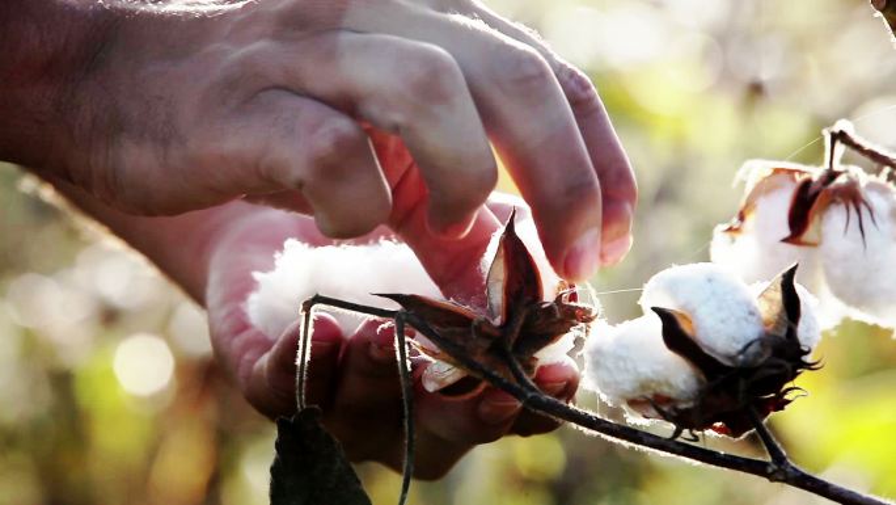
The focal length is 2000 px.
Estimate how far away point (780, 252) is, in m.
0.60
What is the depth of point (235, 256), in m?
0.93
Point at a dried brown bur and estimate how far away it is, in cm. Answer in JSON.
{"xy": [501, 318], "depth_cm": 53.9}
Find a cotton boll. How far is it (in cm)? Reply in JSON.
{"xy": [334, 281], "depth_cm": 68.7}
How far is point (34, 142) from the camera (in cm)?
69.9
